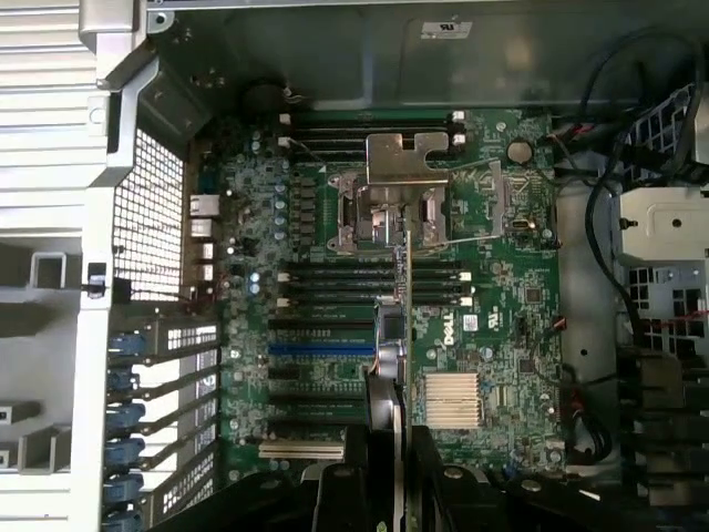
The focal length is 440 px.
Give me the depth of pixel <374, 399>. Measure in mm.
134 mm
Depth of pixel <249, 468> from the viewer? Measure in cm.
36.4 cm
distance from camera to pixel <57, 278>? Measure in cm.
37.8 cm
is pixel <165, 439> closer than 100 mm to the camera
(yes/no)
no
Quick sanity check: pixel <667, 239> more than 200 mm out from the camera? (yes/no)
yes
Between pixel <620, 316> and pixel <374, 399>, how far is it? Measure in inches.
12.6 in
